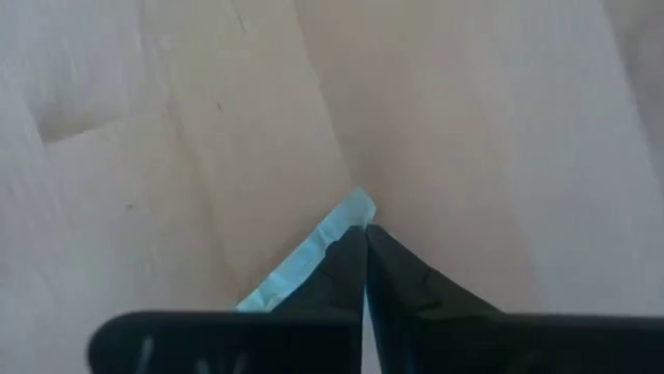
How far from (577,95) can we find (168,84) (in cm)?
12.9

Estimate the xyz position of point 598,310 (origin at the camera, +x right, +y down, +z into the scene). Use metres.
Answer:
(0.084, 0.039, 0.105)

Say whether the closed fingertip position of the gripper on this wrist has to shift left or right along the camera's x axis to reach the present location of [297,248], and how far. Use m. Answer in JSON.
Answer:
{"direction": "left", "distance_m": 0.021}

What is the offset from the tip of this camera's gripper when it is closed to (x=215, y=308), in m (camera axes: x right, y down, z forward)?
(-0.048, 0.022, 0.002)

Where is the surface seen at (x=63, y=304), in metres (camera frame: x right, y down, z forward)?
(-0.090, 0.040, 0.113)

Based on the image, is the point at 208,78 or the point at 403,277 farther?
the point at 208,78

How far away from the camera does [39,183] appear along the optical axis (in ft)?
0.368

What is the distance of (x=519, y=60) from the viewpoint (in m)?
0.104

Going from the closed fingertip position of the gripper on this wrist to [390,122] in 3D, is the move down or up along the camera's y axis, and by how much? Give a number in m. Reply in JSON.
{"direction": "up", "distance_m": 0.038}

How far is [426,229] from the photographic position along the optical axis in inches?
4.22

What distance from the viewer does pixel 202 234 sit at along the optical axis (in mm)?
110

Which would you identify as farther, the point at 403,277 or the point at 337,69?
the point at 337,69

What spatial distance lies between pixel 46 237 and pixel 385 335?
11.5cm

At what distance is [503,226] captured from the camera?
0.348 ft

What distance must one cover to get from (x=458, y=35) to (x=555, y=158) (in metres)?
0.049

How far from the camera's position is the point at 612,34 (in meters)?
0.103

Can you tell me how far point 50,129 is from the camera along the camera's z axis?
11.1cm

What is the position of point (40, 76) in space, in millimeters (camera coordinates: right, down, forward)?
(-96, -36, 111)

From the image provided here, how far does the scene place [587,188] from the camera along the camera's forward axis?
4.12 inches

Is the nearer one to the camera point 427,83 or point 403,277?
point 403,277

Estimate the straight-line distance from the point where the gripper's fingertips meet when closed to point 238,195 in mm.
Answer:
43

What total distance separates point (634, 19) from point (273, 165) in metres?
0.120

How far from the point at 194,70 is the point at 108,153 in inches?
1.56

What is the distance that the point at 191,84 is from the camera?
109 mm

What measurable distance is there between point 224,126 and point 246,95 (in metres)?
0.012
